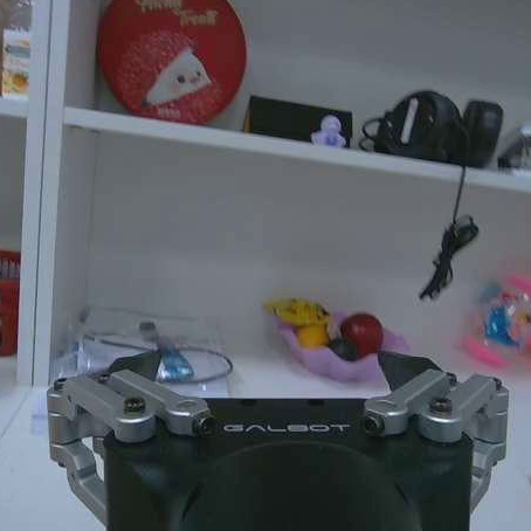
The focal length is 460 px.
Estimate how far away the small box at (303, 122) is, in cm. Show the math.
Real span ~ 16.8 cm
Edges: (247, 113), (352, 130)
Apparent span = sqrt((352 - 247)**2 + (130 - 113)**2) = 106 px
Depth = focal length * real span / apparent span = 460 * 16.8 / 106 = 72.9 cm
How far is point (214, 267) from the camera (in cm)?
82.5
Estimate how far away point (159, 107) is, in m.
0.677
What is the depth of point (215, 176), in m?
0.790
